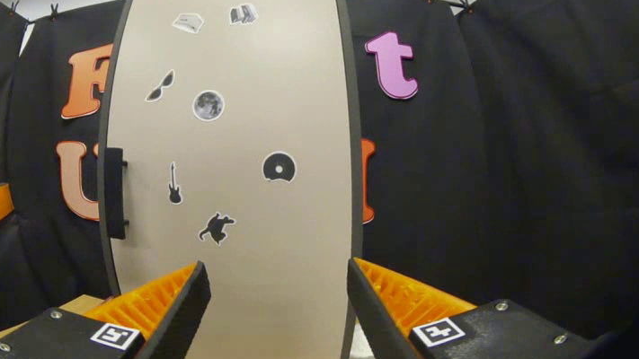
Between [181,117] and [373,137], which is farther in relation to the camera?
[373,137]

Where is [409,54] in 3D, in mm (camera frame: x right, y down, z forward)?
(376, -540, 996)

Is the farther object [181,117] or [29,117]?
[29,117]

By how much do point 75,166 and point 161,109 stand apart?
2.463ft

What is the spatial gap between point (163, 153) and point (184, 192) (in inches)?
2.86

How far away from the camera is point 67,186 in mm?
749

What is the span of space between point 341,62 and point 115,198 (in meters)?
0.40

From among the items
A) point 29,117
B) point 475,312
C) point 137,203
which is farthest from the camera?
point 29,117

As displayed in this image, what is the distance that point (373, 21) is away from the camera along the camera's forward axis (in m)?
1.00

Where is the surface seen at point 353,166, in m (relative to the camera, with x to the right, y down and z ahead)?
(0.047, -0.019, 0.392)

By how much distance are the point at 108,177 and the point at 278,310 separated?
329 mm

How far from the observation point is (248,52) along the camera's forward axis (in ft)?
1.22

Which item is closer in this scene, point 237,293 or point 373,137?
point 237,293

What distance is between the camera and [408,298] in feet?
0.36

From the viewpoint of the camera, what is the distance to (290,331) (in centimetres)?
39.2

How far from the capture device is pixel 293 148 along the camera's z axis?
0.38m

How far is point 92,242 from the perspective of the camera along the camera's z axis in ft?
2.57

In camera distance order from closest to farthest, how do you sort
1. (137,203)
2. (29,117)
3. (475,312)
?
(475,312), (137,203), (29,117)

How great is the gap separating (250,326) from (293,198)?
0.24 m

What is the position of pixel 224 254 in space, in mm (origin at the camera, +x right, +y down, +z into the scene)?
(-129, 125, 377)

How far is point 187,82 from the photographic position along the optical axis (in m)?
0.36

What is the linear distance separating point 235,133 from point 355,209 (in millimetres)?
205

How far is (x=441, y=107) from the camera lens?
938mm
